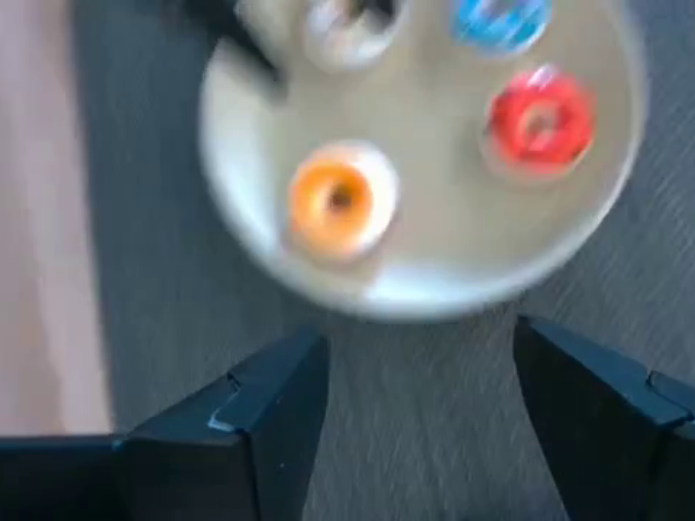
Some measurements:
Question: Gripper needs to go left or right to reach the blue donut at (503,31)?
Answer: right

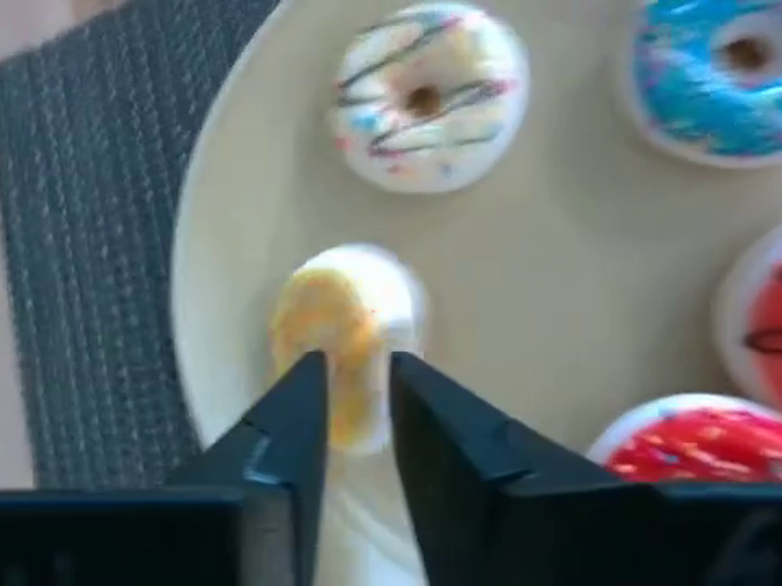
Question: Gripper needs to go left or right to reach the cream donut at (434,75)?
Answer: right

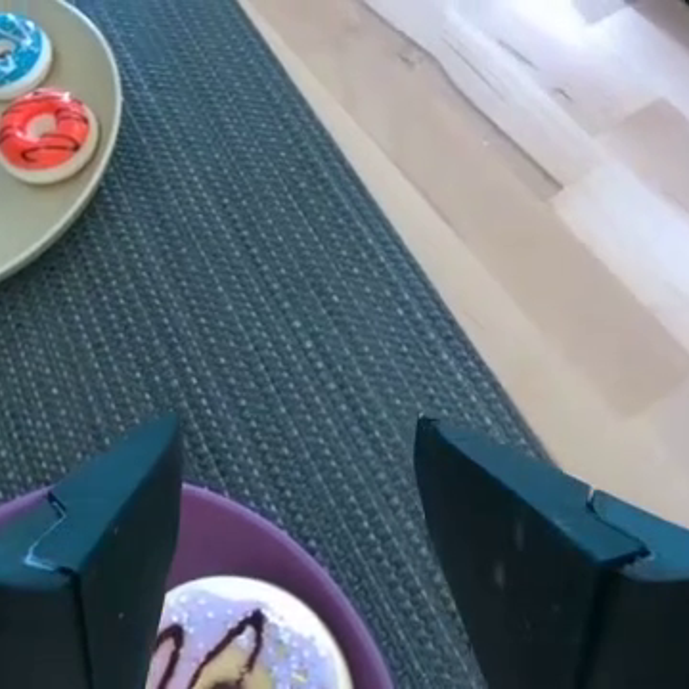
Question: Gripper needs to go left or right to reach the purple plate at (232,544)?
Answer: left

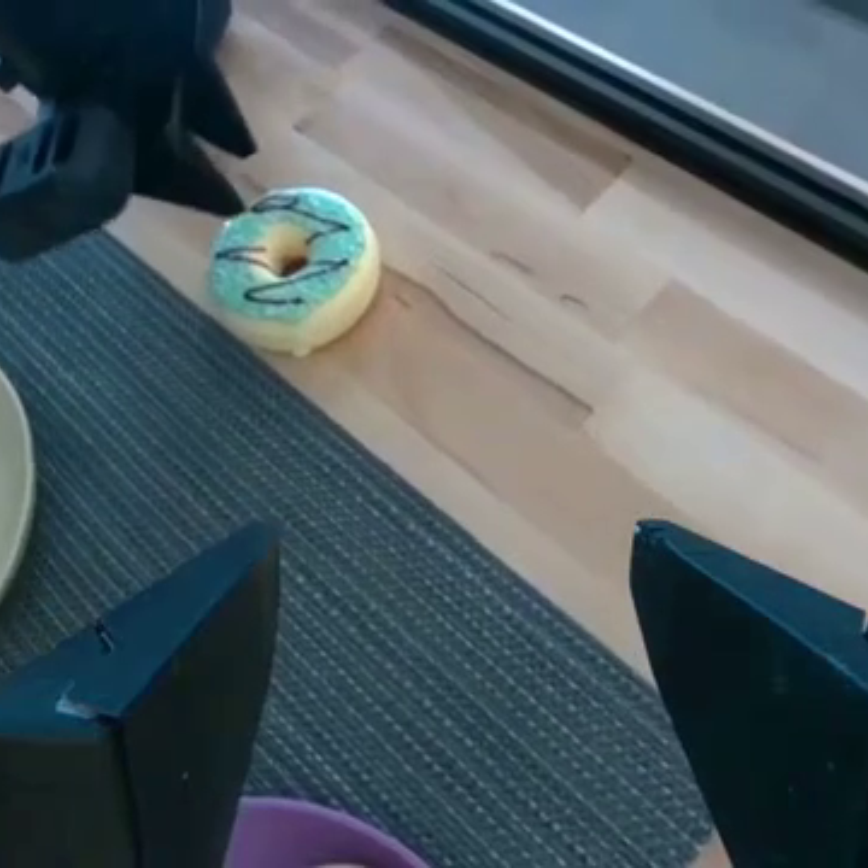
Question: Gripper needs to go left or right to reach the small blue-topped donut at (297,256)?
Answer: left

